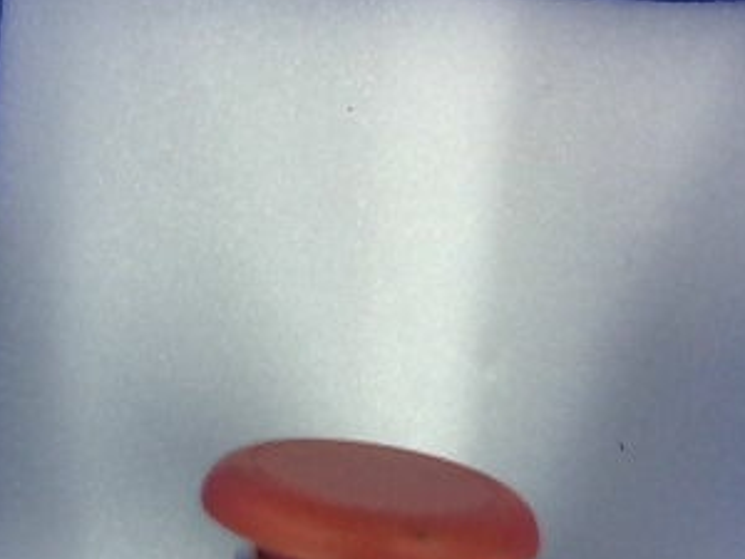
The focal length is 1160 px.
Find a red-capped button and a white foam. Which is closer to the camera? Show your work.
Red-capped button: pixel (358, 525), depth ≈ 13.4 cm
White foam: pixel (425, 207), depth ≈ 23.4 cm
Comparison: 13.4 < 23.4
Closer to the camera: red-capped button
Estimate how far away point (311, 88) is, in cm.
23.2
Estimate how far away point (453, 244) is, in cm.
23.4
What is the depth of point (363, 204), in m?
0.233
